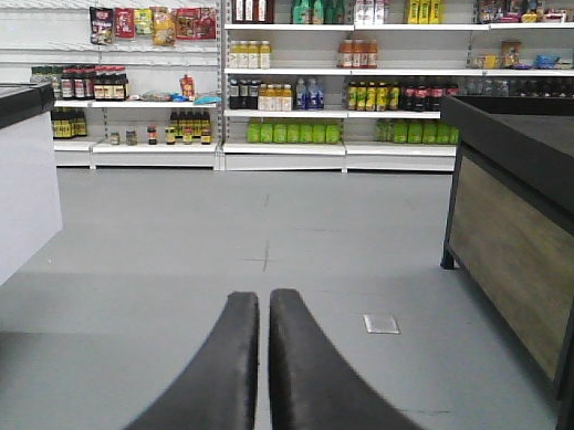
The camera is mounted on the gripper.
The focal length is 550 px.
The z-distance from the camera to the point at (12,211) is 1.54 m.
The depth gap between the point at (493,322) and the farther point at (351,125) is 2.12 m.
Measured from the camera, the farther of the point at (79,310) and the point at (375,100) is the point at (375,100).
The point at (192,260) sits 2.46 m from the camera.
The 3D distance between the point at (79,310) and the point at (259,73) comes to 2.49 m.
The point at (259,73) sits 4.00 m from the camera.
